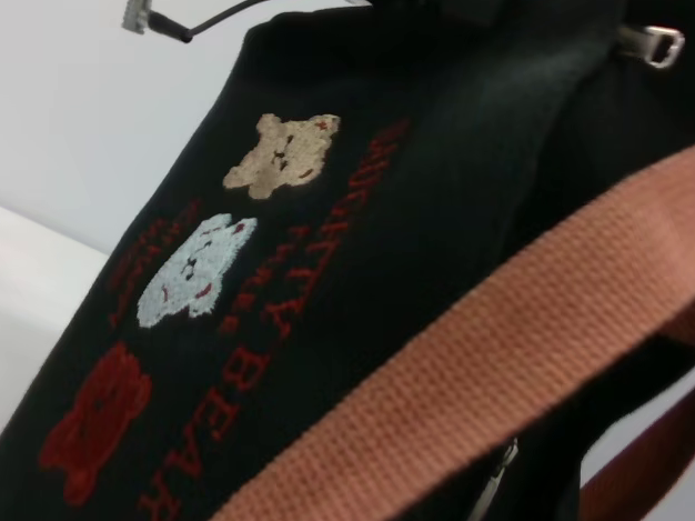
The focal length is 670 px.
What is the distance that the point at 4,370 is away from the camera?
0.482 metres

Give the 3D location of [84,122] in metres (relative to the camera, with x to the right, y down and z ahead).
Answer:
(-0.284, -0.149, 0.736)

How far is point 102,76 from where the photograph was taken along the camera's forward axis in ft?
2.377

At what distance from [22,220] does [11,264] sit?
13.3 centimetres

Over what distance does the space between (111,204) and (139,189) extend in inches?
1.42

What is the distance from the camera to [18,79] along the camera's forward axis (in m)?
0.686

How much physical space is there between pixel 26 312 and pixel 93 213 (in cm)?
25.9

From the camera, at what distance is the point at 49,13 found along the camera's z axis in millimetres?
674

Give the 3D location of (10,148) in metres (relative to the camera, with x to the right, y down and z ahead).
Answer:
(-0.350, -0.117, 0.710)

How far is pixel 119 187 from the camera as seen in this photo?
2.582ft

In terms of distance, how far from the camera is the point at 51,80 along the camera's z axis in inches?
27.62

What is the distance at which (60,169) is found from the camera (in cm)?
74.5

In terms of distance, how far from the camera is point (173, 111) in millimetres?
780

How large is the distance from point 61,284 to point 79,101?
0.213 metres

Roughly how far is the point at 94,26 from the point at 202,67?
12.2cm

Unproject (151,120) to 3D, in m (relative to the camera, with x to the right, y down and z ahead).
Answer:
(-0.223, -0.159, 0.772)

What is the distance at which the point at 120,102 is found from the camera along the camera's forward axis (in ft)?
2.448
